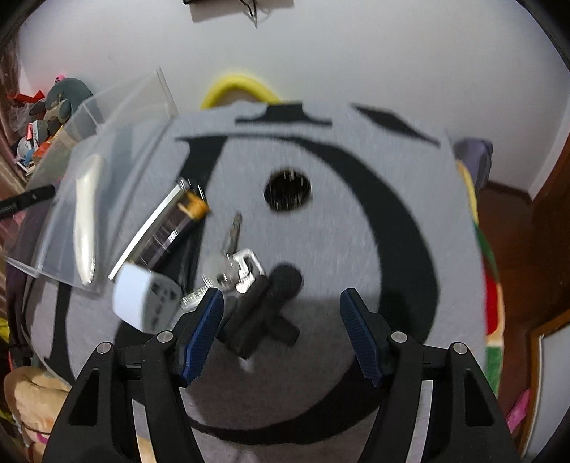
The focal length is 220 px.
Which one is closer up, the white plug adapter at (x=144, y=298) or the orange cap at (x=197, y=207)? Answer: white plug adapter
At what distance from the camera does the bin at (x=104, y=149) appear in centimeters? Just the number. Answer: 23.3
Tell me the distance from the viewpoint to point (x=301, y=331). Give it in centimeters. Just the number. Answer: 12.1
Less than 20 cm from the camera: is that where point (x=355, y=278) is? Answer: yes
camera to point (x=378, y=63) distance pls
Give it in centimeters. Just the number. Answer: 68.1
